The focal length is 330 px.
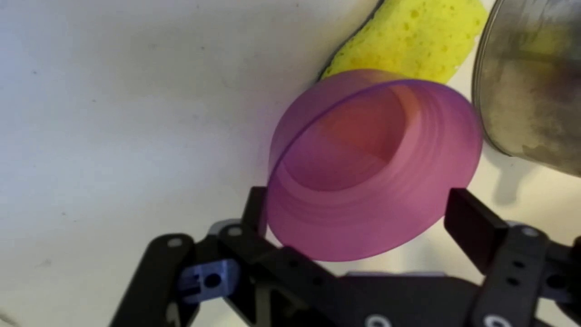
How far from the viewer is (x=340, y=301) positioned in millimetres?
75

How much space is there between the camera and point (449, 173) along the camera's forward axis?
19.7 centimetres

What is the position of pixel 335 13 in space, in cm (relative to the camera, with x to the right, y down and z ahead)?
(2.3, -8.4, 18.5)

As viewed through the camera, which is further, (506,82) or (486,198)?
(486,198)

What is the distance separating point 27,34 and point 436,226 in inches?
12.25

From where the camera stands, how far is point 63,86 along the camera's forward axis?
0.487 feet

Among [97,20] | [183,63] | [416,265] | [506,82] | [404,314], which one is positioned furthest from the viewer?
[416,265]

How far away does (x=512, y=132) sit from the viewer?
250 millimetres

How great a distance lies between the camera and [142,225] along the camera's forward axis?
190mm

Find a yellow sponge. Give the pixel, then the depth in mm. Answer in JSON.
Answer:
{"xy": [413, 40], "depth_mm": 194}

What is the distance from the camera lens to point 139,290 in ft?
0.283

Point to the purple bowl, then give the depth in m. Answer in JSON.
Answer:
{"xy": [376, 182], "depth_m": 0.215}

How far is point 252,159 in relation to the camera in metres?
0.201

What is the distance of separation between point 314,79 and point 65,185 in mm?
142

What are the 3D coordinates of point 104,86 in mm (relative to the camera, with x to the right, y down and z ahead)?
(-88, -36, 155)

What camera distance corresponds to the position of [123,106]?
161 mm

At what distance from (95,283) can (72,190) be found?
6.1 cm

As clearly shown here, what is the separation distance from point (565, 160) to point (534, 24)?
95 millimetres

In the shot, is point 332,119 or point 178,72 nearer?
point 178,72
